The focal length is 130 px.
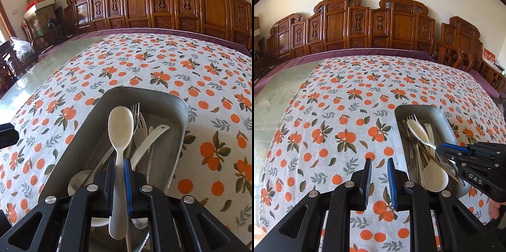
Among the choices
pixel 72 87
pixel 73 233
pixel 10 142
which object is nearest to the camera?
pixel 73 233

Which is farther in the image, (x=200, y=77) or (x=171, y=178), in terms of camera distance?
(x=200, y=77)

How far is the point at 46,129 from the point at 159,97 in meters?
0.23

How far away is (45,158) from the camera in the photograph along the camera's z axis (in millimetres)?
210

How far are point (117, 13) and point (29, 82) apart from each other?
45.51 inches

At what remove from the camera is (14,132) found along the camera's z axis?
4.19 inches

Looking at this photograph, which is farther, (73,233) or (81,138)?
(81,138)

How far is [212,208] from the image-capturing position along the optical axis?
122mm

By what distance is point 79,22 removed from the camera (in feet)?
4.12

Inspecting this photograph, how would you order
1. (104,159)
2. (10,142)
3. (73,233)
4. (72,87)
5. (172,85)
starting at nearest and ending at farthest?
(73,233) < (10,142) < (104,159) < (172,85) < (72,87)

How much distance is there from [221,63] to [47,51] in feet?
5.08

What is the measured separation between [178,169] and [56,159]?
0.19 metres

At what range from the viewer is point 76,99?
294 millimetres

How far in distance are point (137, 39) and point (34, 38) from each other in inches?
57.07

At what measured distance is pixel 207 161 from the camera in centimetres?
16.1

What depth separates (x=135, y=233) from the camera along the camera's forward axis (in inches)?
4.91

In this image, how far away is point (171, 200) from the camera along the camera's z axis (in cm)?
7.4

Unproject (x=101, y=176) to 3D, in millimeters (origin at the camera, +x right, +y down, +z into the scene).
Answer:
(-18, 38, 94)

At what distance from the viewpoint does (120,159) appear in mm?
129

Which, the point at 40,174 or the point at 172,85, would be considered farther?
the point at 172,85

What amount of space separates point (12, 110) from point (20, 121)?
124mm

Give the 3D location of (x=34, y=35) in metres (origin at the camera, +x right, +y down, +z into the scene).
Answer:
(-1.184, -1.220, 1.148)

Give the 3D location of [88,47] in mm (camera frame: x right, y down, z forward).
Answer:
(-162, -352, 516)
